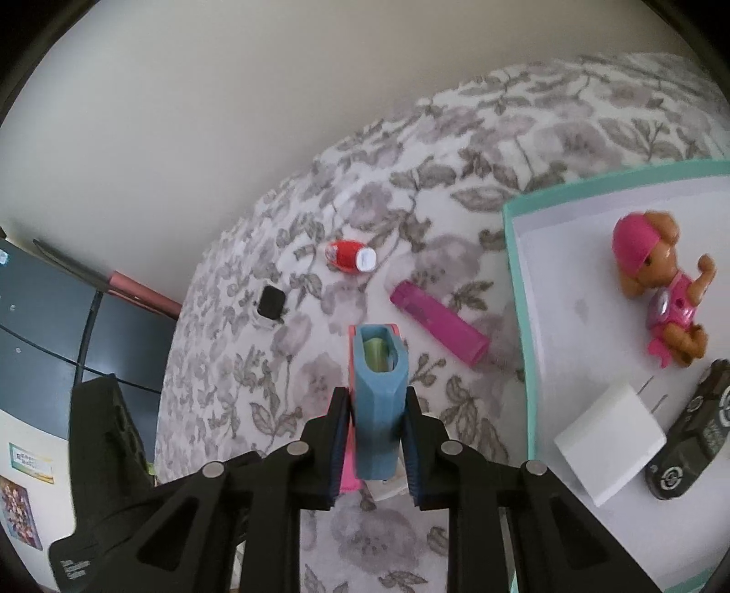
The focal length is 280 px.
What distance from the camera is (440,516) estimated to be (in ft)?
0.438

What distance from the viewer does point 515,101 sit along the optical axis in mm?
193

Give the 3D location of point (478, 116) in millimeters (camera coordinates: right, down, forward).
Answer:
(113, -214, 218)

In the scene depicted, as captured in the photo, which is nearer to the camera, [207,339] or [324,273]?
[324,273]

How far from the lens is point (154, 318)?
1.238 meters

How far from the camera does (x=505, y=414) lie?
135 mm

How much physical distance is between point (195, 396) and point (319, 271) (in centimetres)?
34.7

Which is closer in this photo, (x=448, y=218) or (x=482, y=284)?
(x=482, y=284)

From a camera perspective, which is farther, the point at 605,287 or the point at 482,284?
the point at 482,284

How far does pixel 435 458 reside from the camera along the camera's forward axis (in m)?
0.074

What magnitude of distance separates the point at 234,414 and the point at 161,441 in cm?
47.0

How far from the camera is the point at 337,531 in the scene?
0.169 m

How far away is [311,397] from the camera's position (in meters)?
0.233

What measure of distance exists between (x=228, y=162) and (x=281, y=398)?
516 mm

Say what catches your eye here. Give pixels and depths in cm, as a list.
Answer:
- teal-rimmed tray (520, 292): 12.6 cm
- blue-and-coral toy block (377, 397): 8.8 cm

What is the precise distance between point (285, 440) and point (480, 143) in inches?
12.94

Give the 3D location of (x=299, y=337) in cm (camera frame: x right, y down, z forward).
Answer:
(-7.0, 1.6, 27.1)

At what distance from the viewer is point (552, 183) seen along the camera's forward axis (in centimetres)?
15.3
